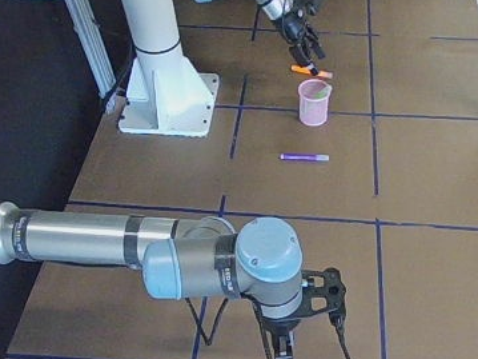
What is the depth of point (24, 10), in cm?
114.7
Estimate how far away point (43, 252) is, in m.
0.728
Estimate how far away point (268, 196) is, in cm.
128.2
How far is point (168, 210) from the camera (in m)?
1.257
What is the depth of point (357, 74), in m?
1.574
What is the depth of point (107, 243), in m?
0.718
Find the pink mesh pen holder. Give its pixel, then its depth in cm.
(313, 102), 139.6 cm
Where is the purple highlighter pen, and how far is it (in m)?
(285, 155), 1.360 m
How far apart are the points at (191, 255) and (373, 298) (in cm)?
62.2
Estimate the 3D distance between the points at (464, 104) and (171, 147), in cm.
88.6
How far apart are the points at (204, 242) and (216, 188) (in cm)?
71.2
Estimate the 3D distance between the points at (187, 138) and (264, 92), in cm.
29.5
